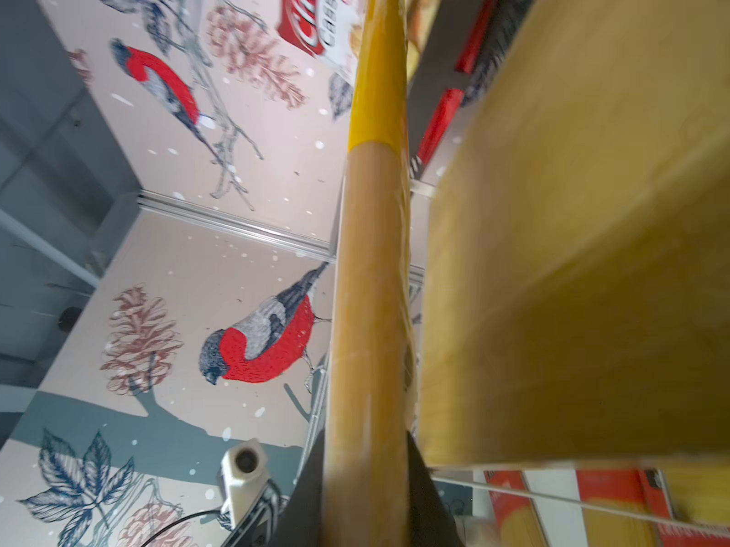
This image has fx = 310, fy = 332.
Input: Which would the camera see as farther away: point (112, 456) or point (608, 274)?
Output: point (112, 456)
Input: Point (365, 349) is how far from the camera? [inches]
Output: ~3 inches
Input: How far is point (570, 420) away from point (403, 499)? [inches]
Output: ~2 inches
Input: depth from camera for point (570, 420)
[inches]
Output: ~3 inches
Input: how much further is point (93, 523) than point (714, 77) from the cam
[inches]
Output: ~20 inches
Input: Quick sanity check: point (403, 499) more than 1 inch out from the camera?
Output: yes
